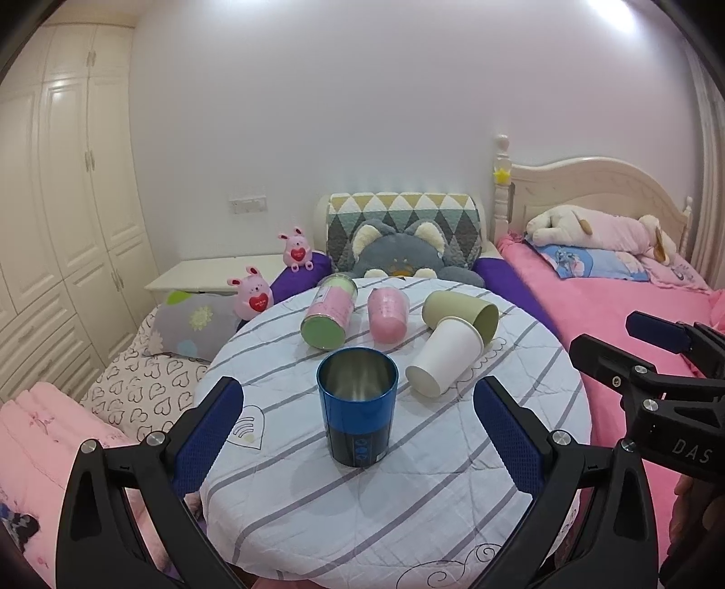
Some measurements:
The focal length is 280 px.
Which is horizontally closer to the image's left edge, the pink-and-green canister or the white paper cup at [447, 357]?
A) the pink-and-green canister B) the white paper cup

A

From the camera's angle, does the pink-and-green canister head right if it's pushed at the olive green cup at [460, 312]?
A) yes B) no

A

